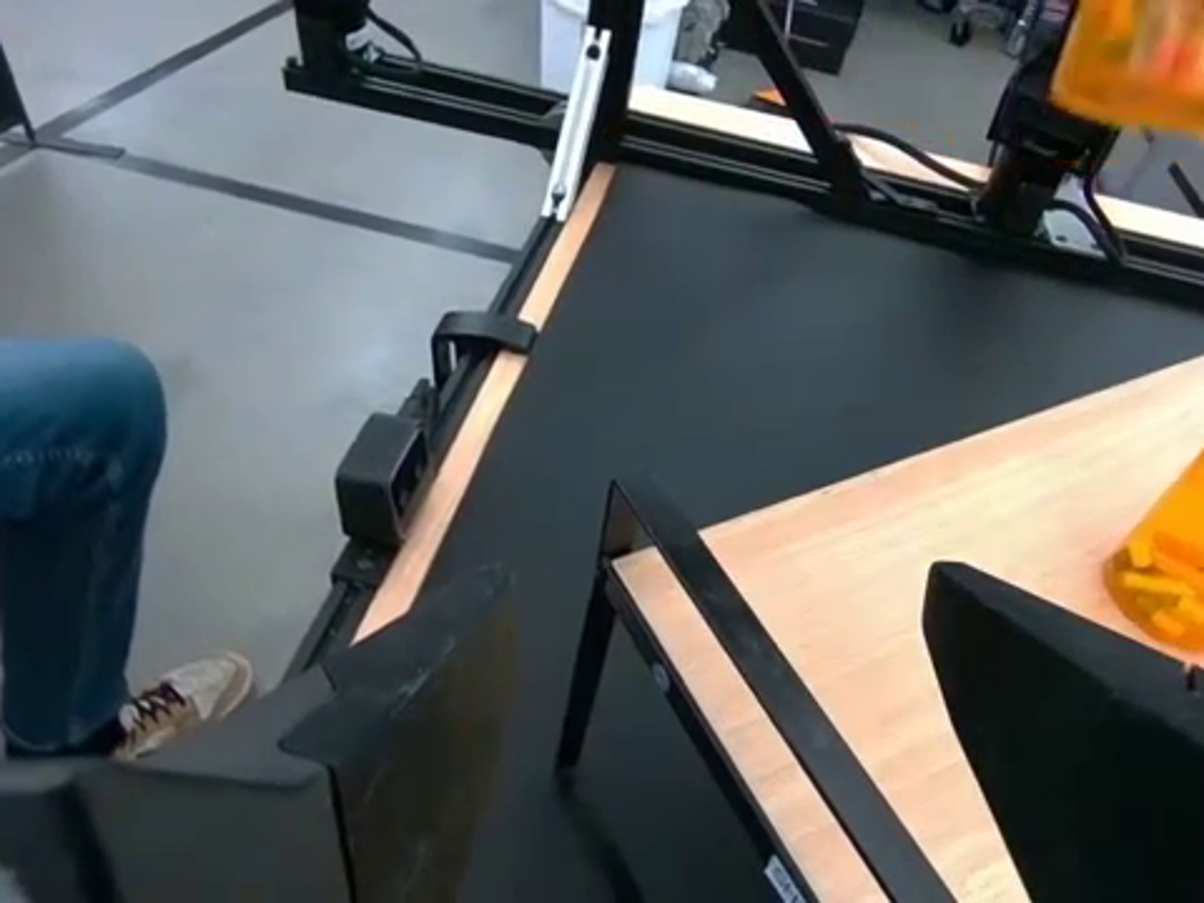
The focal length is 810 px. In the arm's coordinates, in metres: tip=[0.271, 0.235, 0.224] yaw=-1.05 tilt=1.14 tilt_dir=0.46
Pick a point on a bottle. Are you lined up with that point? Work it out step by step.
Bottle: at (1180, 51)
Spot straight below the gripper: below the picture
Gap right in the picture: about 0.077 m
Gap up in the picture: about 0.082 m
Picture right, in the arm's axes = (cos(yaw), sin(yaw)) = (cos(-1.05), sin(-1.05)) = (0.498, -0.867)
Picture up, in the arm's axes = (-sin(yaw), cos(yaw)) = (0.867, 0.498)
Move = gap right * picture right + gap up * picture up = 0.077 * (0.498, -0.867) + 0.082 * (0.867, 0.498) = (0.109, -0.026) m
Target = tip + move = (0.271, 0.235) + (0.109, -0.026) = (0.380, 0.209) m
Length of the move = sqrt(0.109^2 + (-0.026)^2) = 0.112 m
Lined up (within 0.02 m)? 0.112 >= 0.02, so no
